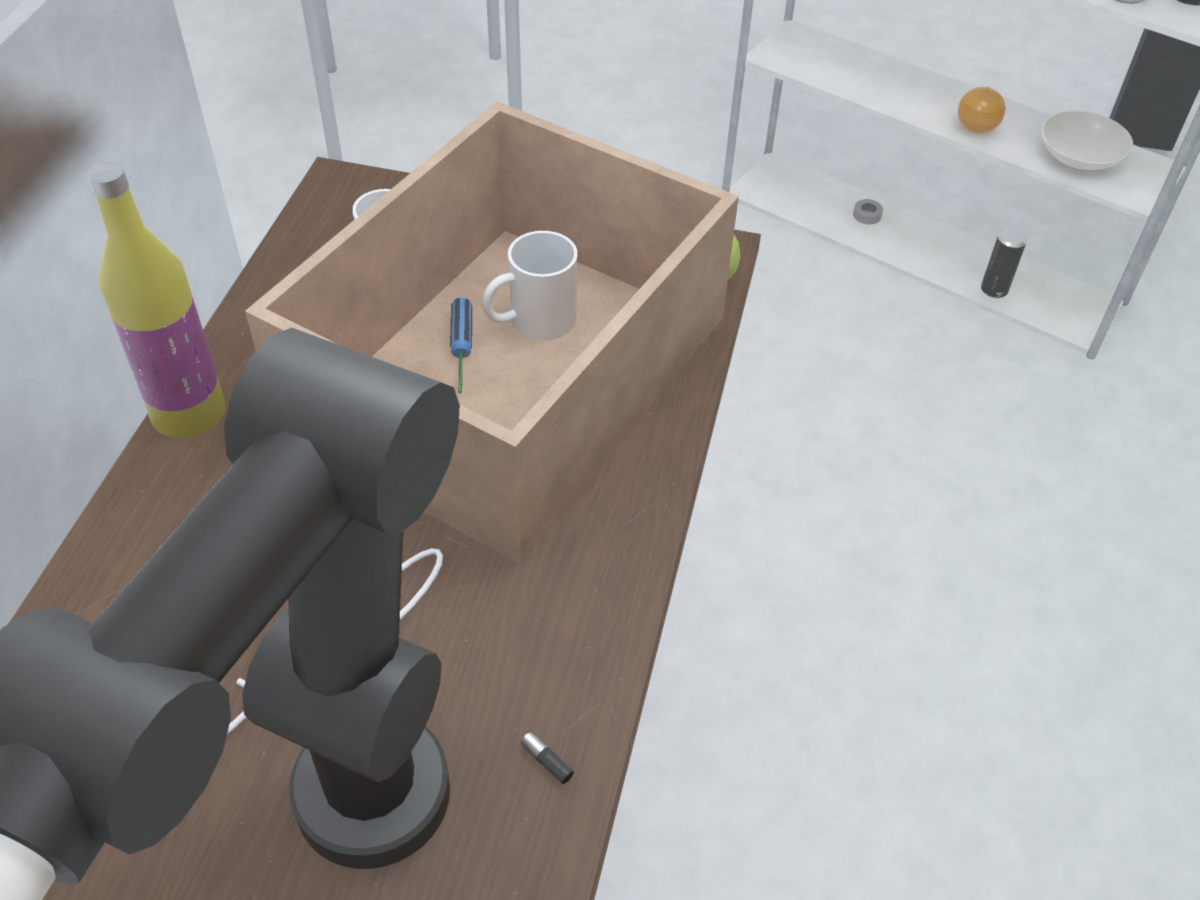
Of the battery and the screwdriver at pixel (461, 332), which lies nearer to the camera? Answer: The battery
Would the bottle make it through a 0.1 m-wide passage? Answer yes or no. Answer: Yes
Looking at this photo, what's the depth of the mug at pixel (538, 294)? [m] Answer: 1.30 m
